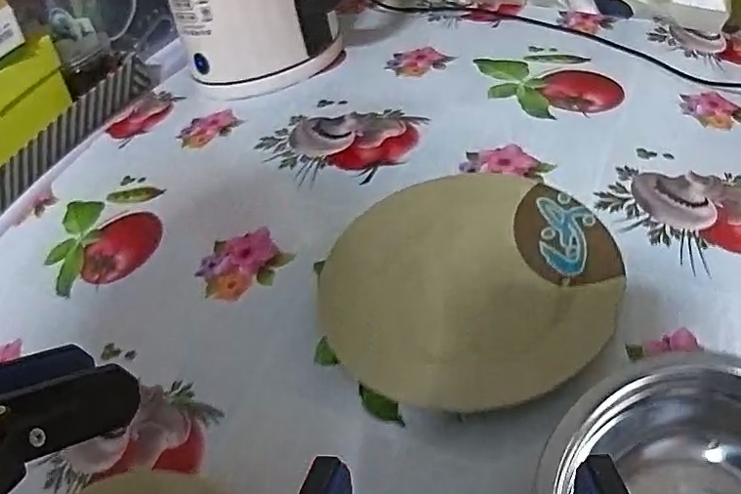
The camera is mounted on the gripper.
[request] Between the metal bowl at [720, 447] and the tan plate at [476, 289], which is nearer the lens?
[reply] The metal bowl
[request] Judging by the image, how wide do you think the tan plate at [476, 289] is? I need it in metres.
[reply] Around 0.146 m
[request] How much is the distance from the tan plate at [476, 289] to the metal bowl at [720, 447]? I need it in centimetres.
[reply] Around 13.8 cm
